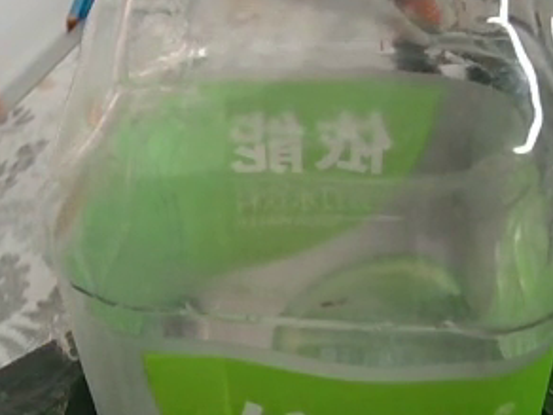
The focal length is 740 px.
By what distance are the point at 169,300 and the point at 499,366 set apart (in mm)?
32

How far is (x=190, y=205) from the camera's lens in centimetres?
6.9

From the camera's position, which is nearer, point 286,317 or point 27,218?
point 286,317

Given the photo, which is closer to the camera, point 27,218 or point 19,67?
point 27,218

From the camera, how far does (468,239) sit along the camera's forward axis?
66mm

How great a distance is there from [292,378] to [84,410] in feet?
0.104

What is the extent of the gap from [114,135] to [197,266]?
0.016 m

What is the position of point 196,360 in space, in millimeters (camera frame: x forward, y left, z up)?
(72, 8, -15)

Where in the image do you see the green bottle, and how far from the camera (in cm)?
(324, 306), 6.8 cm

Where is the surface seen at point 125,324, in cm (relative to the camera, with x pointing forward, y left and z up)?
(7.4, 1.5, -1.1)

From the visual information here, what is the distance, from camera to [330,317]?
0.068m

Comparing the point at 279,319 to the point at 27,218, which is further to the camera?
the point at 27,218

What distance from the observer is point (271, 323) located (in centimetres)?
6.9

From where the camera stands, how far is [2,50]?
78.6cm

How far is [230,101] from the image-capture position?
68 mm

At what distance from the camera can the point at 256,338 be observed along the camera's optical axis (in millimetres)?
69

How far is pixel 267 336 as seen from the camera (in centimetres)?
6.9
